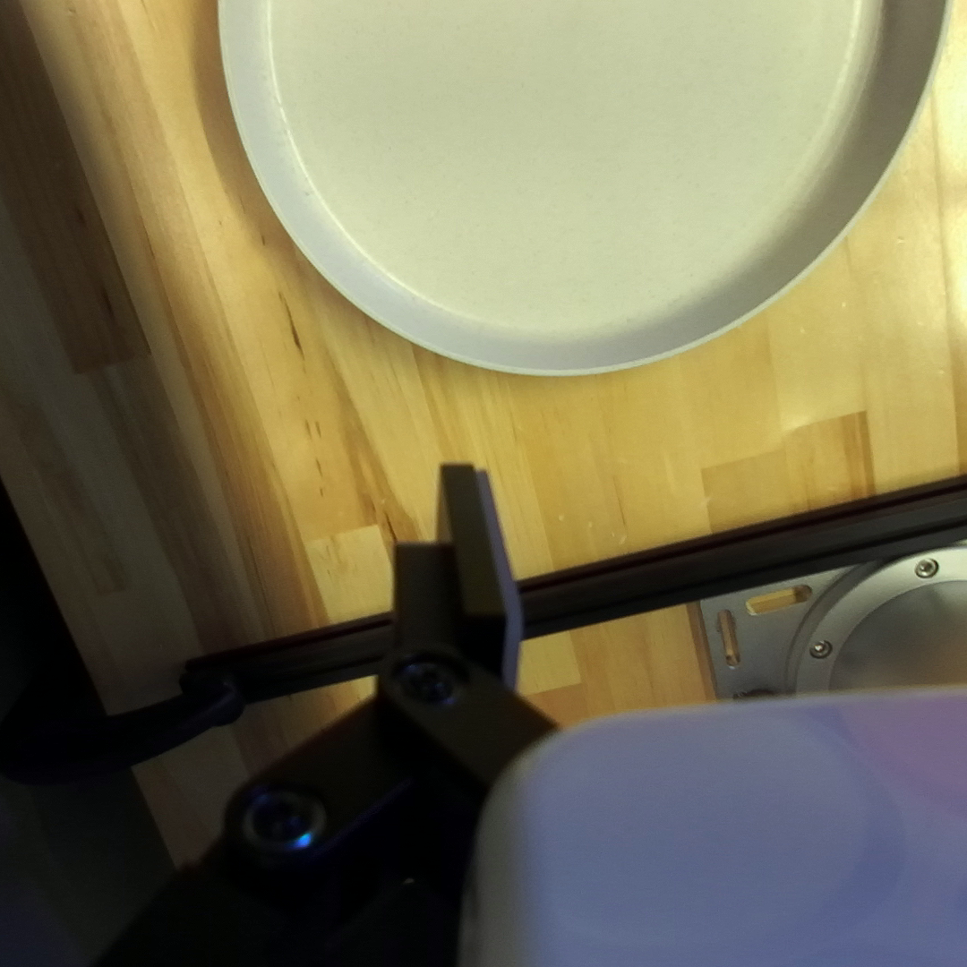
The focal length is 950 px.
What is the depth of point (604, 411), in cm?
39.8
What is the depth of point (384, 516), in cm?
41.9
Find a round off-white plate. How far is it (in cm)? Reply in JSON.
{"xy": [564, 173], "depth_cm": 36.1}
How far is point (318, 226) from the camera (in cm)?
36.3
